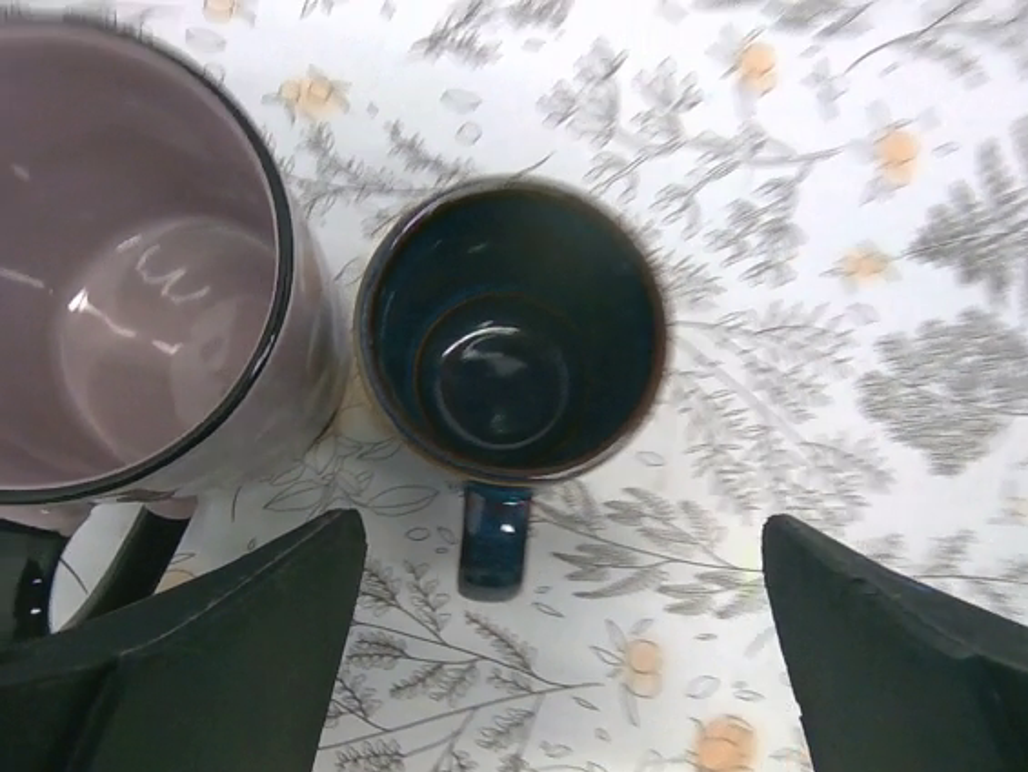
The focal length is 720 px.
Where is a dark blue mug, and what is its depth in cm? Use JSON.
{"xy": [512, 323], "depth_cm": 20.9}
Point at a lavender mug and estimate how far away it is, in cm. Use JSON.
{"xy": [175, 354], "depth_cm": 20.9}
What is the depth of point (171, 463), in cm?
12.5
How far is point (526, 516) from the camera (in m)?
0.149
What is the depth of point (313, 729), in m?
0.125
